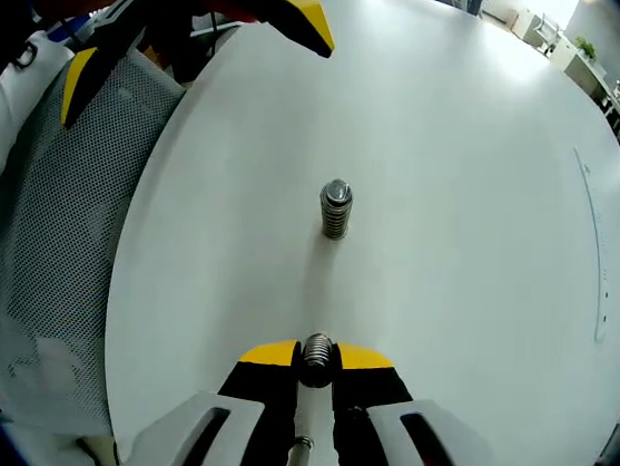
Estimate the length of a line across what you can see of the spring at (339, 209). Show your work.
Actual span ~ 1.5 cm
Edges: (321, 209), (351, 209)
Apparent span = 351 - 321 = 30 px
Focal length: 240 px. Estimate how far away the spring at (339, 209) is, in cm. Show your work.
Depth = focal length * actual span / apparent span = 240 * 1.5 / 30 = 12.0 cm
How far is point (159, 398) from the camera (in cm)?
13.1
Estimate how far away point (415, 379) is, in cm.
12.9
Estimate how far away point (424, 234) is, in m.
0.157
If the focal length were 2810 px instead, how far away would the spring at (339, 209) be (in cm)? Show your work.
Depth = focal length * actual span / apparent span = 2810 * 1.5 / 30 = 140.5 cm
